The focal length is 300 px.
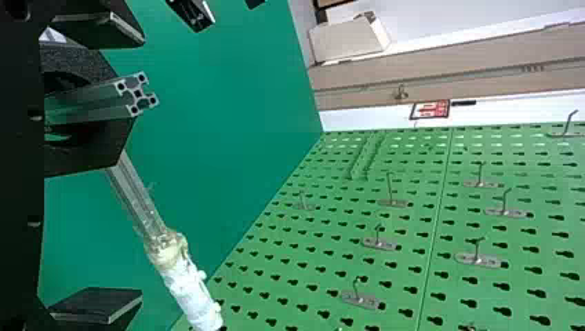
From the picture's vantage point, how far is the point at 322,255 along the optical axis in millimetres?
724

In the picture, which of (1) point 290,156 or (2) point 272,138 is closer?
(2) point 272,138

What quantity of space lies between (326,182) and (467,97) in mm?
1071

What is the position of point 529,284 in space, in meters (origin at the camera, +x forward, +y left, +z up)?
(0.528, -0.421, -0.209)

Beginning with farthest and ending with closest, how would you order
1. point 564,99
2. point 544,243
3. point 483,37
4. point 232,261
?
point 483,37, point 564,99, point 232,261, point 544,243

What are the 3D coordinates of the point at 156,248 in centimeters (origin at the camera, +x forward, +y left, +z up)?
(31.2, 14.5, -8.5)

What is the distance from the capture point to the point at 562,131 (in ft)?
2.796

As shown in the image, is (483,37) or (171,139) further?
(483,37)

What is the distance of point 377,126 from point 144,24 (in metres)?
1.100

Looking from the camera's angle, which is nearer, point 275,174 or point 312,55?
point 275,174

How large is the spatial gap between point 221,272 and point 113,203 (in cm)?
33.3

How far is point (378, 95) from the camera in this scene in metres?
1.764

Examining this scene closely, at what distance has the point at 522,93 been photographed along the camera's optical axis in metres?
1.433

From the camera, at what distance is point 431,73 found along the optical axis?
70.39 inches

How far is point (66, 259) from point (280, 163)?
0.647 meters

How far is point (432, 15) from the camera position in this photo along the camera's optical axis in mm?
2447

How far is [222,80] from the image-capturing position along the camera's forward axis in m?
0.791

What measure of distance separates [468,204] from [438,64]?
131.3cm

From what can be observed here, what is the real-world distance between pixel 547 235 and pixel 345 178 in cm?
51.5

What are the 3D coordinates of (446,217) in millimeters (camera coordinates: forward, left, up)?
(711, -365, -117)

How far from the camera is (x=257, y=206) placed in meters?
0.920

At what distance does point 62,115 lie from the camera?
0.193 meters

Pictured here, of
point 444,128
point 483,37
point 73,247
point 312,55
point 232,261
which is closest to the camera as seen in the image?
point 73,247
